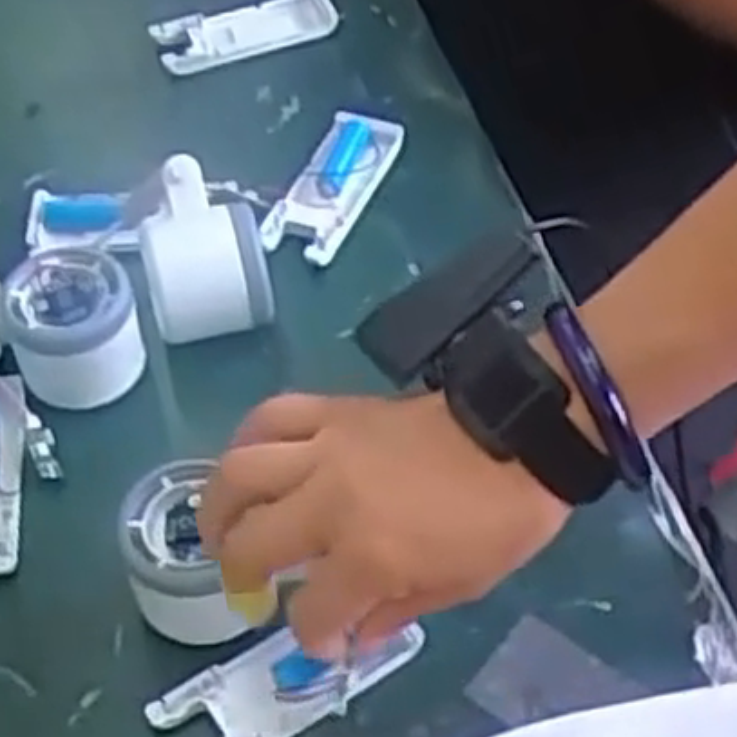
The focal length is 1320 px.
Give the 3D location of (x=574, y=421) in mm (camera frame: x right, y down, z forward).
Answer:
(68, 17, 437)

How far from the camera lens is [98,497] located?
0.582 meters

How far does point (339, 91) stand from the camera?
0.739 metres

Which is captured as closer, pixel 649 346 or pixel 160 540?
pixel 649 346

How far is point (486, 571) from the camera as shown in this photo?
45.3 centimetres

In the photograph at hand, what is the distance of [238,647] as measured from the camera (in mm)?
514

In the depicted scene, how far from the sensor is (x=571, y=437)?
1.437 feet

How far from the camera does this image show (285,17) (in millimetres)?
774

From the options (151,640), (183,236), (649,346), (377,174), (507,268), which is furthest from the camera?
(377,174)

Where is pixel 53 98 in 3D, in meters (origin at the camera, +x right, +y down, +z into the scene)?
(-0.177, -0.151, 0.739)

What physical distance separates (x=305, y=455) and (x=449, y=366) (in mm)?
60

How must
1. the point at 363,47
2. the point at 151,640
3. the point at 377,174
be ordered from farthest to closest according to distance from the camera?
the point at 363,47, the point at 377,174, the point at 151,640

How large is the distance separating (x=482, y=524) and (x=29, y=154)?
391 millimetres

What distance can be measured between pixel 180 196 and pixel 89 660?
21.6cm

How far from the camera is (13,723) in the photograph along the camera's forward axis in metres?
0.512

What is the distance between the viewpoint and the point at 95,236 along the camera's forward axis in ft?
2.215

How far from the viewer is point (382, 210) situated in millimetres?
680

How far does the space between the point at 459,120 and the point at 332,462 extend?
323mm

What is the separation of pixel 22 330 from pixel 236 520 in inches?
6.39

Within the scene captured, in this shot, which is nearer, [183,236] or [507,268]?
[507,268]

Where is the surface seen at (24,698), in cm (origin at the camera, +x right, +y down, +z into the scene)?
(-13.6, 13.0, 51.8)

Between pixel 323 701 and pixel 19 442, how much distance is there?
18.3 centimetres

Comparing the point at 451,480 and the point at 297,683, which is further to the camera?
the point at 297,683
